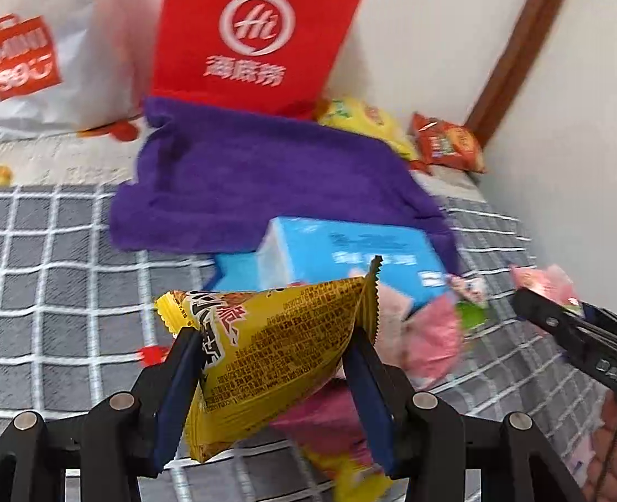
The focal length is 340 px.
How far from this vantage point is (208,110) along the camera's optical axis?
0.39m

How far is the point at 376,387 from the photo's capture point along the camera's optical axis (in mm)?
81

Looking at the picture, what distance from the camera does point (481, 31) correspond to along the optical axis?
54.1 centimetres

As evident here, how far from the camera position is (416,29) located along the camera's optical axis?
20.08 inches

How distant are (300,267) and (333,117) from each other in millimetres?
324

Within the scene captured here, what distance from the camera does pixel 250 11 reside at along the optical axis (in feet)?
1.04

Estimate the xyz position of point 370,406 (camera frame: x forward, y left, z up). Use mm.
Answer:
(82, -17, -41)

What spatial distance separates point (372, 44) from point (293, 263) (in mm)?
482

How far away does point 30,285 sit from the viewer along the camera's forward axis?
0.639 feet

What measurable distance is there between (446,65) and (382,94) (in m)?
0.17

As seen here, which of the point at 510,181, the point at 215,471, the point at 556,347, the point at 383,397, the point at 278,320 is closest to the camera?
the point at 383,397

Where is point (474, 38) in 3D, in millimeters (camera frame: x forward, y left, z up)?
(551, -362, 439)

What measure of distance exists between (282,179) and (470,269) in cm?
26.7

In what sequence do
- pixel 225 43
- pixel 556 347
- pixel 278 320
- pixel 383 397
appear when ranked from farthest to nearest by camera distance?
pixel 556 347 > pixel 225 43 > pixel 278 320 > pixel 383 397

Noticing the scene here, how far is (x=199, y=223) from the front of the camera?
0.26 metres

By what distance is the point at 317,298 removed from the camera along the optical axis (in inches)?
3.94

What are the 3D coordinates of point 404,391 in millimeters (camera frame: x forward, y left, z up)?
(80, -25, -36)

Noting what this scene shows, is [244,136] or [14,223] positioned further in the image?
[244,136]

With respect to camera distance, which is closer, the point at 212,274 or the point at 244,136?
the point at 212,274

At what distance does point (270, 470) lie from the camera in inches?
7.29

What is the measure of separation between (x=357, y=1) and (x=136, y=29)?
30.3 centimetres

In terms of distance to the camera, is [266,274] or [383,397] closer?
[383,397]

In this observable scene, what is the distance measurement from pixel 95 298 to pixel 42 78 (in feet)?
0.83
